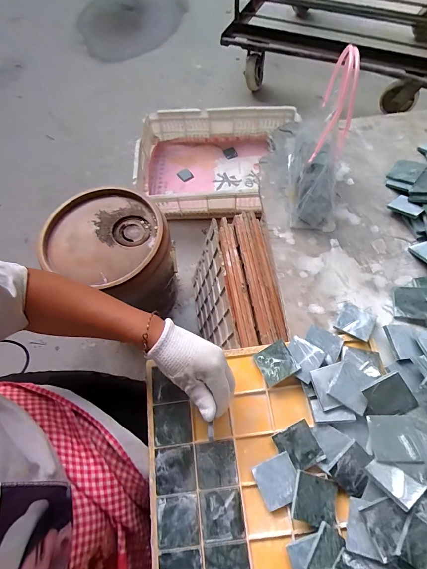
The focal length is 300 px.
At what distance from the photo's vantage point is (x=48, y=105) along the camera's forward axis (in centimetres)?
109.9

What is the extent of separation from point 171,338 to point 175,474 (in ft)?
0.560

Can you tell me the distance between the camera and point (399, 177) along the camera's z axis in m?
0.526

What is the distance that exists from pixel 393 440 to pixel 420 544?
9.2cm

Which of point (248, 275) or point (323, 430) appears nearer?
point (323, 430)

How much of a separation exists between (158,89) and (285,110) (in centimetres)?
49.1

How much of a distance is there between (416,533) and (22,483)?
0.376 metres

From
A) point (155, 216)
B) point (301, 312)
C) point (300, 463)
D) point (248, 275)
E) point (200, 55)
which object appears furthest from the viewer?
point (200, 55)

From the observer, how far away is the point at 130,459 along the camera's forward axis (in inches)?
15.15

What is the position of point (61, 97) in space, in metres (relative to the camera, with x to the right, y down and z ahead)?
(-0.529, -0.653, 1.059)

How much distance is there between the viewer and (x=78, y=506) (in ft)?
1.164

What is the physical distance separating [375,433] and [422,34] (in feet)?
5.134

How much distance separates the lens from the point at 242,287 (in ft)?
2.109

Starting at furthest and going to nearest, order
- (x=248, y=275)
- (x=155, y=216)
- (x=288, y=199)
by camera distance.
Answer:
1. (x=155, y=216)
2. (x=248, y=275)
3. (x=288, y=199)

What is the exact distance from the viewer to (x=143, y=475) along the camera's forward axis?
0.388 metres

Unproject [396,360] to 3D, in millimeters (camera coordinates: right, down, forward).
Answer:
(247, 102, 410)

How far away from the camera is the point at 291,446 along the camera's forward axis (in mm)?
374

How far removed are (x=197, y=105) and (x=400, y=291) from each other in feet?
3.540

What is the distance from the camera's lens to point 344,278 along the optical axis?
483 millimetres

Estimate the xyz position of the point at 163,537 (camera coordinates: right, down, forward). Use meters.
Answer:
(-0.057, 0.290, 0.348)

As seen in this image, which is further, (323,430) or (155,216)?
(155,216)

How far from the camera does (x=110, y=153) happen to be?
3.837 feet

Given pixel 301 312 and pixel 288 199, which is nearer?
pixel 301 312
